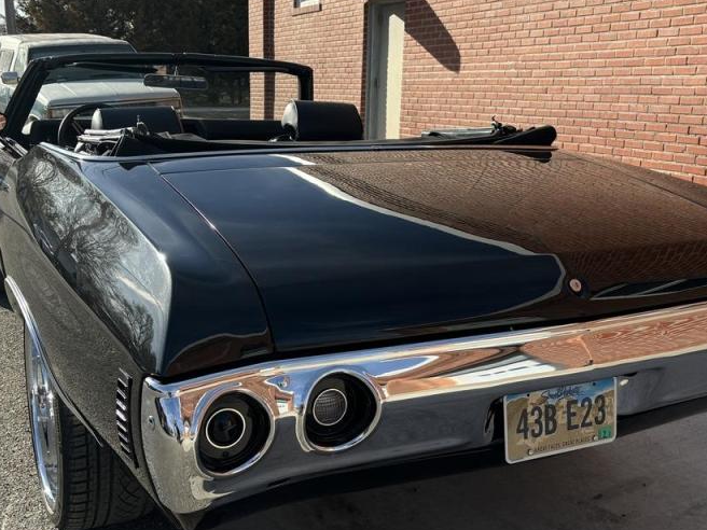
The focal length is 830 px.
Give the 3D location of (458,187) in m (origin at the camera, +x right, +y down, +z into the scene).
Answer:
(0.30, -0.22, 2.41)

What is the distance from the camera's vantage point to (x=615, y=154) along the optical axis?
284 inches

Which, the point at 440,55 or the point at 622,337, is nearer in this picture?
the point at 622,337

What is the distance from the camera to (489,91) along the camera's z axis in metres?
8.85

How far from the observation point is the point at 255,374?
1.61 meters

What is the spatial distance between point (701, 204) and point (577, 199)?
0.39m

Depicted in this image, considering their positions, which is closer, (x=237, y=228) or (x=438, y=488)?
(x=237, y=228)

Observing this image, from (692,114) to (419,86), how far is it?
13.8 ft

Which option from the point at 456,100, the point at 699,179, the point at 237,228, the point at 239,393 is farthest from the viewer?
the point at 456,100

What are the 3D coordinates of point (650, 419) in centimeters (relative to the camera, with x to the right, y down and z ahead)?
(77, 40, 216)

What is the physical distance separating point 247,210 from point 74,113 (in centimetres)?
172

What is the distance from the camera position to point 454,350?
179 centimetres

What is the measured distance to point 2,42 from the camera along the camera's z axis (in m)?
15.3

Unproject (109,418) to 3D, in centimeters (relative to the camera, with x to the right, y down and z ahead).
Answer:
(-53, 33, 179)

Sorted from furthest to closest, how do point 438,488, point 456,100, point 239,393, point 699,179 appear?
point 456,100
point 699,179
point 438,488
point 239,393

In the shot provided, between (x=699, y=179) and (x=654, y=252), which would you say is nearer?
(x=654, y=252)

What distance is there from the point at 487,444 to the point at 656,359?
1.62 feet

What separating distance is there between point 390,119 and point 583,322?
374 inches

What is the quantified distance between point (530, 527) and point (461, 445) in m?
0.91

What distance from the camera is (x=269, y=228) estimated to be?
6.39 feet

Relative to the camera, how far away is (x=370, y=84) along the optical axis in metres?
11.5

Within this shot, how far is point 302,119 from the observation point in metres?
3.39

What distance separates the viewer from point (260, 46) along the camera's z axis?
48.7 ft
